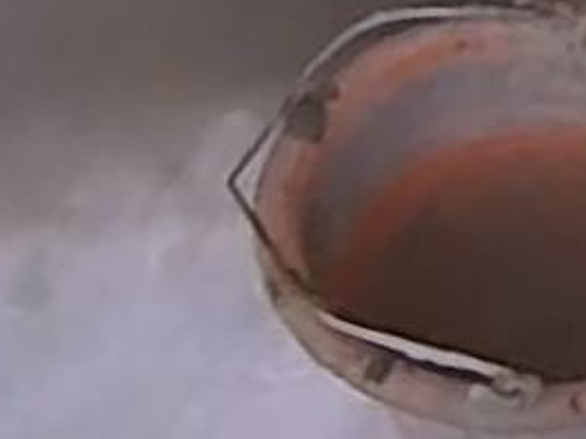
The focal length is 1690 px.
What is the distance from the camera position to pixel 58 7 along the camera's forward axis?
0.885 metres

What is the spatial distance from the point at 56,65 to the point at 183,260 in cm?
20.0

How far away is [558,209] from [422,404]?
0.221m

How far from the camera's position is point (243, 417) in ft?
4.134

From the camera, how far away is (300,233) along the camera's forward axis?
84.2cm

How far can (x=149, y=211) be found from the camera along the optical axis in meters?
1.012

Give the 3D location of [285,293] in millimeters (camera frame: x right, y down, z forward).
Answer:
(-3, 33, 755)

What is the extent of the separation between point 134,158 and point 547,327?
0.250 meters

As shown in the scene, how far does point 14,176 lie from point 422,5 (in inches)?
10.00

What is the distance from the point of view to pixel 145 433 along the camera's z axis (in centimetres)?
125.9

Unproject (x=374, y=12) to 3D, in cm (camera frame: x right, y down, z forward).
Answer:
(4.1, -10.6, 86.5)

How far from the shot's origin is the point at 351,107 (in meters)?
0.839

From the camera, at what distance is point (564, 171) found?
0.870 m

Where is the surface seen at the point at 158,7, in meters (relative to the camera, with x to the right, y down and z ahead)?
(-0.069, -0.110, 0.897)

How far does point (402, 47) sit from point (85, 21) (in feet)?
0.549

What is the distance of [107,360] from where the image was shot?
116.4 centimetres

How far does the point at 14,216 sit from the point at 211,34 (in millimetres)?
170

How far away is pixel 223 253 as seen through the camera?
1091mm
